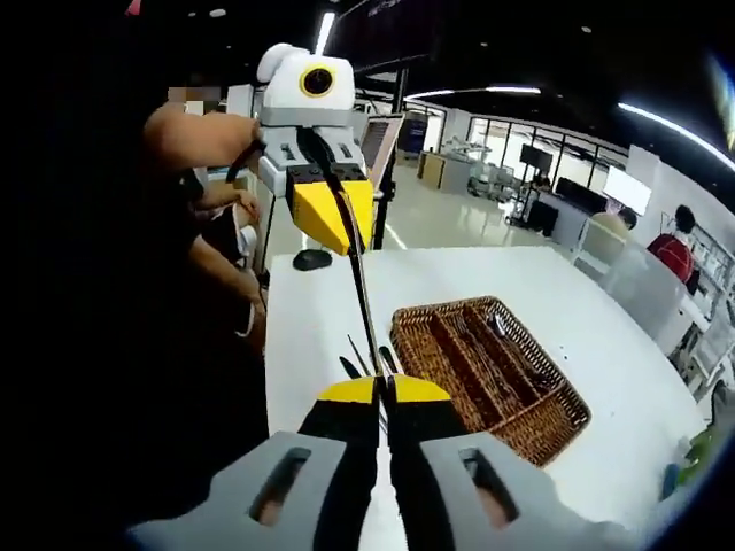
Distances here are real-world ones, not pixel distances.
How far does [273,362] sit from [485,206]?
544.0 centimetres

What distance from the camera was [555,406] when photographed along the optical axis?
29.9 centimetres

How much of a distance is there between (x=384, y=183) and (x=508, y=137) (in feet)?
20.176

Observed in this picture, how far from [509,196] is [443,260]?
5.755 m

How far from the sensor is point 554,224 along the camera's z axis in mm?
3695

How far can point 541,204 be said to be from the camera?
384.1 centimetres

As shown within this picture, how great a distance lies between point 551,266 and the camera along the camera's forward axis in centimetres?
80.6

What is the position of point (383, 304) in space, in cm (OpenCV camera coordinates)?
(0.3, 7.7, 50.9)

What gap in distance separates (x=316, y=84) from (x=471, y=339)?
46.7 centimetres

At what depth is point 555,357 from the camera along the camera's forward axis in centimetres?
41.1

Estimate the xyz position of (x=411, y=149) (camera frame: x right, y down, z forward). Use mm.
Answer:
(883, -3482, 6492)

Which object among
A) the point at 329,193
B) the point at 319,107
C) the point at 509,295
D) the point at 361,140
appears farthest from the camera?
the point at 361,140

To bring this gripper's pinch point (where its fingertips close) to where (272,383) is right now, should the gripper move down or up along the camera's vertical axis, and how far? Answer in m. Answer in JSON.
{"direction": "down", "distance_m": 0.120}

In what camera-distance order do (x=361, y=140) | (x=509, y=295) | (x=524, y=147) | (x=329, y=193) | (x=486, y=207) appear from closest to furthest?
(x=329, y=193)
(x=509, y=295)
(x=361, y=140)
(x=524, y=147)
(x=486, y=207)

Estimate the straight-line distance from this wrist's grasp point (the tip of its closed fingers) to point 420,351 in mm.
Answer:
297

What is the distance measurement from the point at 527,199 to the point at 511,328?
4.855 m

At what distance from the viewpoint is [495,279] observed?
0.660 metres

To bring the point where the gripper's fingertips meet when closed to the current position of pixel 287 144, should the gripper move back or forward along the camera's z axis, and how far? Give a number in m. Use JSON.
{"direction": "forward", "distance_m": 0.029}

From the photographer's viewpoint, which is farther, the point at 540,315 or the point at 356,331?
the point at 540,315

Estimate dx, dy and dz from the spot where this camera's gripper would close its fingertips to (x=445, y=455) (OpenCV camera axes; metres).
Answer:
(0.005, -0.006, -0.080)

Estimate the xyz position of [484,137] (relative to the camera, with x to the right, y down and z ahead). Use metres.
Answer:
(2.819, -3.615, 5.553)

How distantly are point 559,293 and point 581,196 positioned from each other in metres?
4.953

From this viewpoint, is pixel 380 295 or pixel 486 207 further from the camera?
pixel 486 207

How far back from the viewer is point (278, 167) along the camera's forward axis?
0.468 ft

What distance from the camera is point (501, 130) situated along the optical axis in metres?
5.167

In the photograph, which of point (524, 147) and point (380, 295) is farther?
point (524, 147)

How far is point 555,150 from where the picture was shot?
14.568 feet
